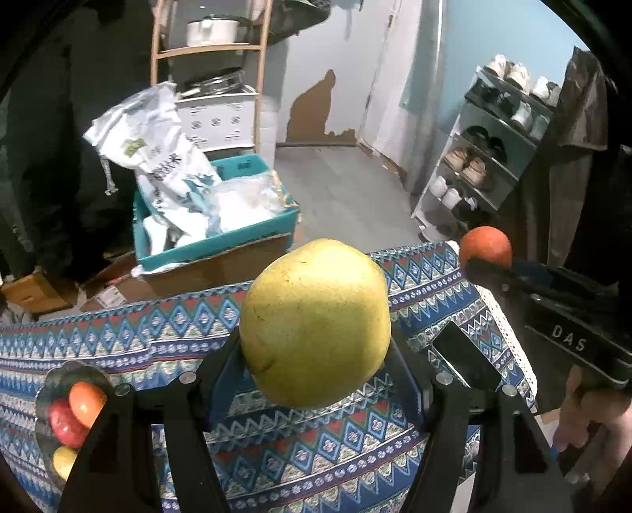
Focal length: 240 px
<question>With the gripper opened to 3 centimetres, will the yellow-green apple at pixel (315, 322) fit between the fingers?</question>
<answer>No.</answer>
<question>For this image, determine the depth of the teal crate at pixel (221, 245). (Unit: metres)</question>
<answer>About 0.451 metres from the camera.</answer>
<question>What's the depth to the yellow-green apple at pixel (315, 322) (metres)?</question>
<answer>It's roughly 0.085 metres from the lens.</answer>
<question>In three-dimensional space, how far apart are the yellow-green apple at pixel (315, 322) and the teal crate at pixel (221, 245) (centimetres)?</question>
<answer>~41.3 centimetres</answer>
